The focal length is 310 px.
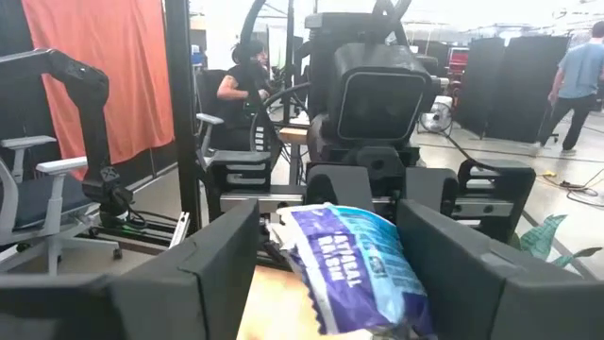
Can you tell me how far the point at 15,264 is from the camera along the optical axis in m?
1.788

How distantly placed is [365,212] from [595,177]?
500.9 centimetres

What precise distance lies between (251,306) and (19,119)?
2.235 m

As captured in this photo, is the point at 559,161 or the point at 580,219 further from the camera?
the point at 559,161

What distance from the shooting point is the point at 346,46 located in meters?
0.183

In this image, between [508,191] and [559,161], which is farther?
[559,161]

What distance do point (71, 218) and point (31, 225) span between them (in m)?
0.293

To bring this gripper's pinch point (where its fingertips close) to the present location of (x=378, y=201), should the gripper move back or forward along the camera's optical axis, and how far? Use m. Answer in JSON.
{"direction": "forward", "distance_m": 0.063}

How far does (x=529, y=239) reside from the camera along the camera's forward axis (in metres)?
0.517

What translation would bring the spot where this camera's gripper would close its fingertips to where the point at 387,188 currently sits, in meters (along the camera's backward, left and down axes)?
(-0.069, -0.040, -0.007)

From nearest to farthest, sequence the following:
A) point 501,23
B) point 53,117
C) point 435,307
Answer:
point 435,307, point 53,117, point 501,23

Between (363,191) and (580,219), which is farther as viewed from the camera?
(580,219)

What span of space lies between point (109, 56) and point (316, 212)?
9.868ft

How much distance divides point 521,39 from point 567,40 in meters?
0.532

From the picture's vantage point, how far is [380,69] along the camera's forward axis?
6.29 inches

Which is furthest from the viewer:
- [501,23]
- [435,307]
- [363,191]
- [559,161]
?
[501,23]

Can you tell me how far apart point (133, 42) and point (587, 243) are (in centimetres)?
422.0

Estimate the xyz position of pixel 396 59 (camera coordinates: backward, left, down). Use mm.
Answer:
(-168, -53, -60)

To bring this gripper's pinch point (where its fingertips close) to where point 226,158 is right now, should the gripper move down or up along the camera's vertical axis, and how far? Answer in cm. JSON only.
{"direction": "up", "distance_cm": 2.4}

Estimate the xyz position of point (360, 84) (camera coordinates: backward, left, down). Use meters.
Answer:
(-0.163, -0.032, -0.045)

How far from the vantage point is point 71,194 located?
71.22 inches

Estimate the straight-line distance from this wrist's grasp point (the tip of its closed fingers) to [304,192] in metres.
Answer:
0.066

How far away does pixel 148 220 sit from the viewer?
0.848 meters

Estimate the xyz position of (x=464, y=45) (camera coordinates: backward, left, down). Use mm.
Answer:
(-4846, -2614, -1951)

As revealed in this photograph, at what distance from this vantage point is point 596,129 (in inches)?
194.24

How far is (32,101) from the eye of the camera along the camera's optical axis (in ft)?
6.551

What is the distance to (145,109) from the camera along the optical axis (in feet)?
9.901
